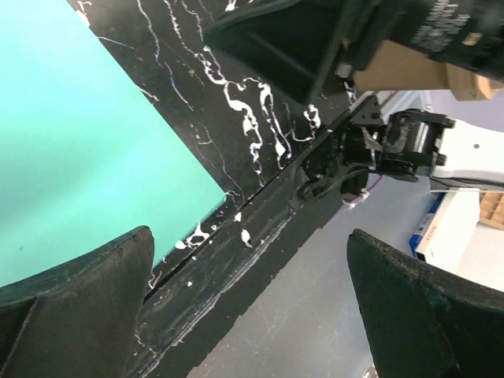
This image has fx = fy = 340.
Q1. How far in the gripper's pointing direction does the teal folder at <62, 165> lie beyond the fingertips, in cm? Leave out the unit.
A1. 12

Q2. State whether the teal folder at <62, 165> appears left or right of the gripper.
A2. left

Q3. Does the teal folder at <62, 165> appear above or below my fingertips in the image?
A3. above

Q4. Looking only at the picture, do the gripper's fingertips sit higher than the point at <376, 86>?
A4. no

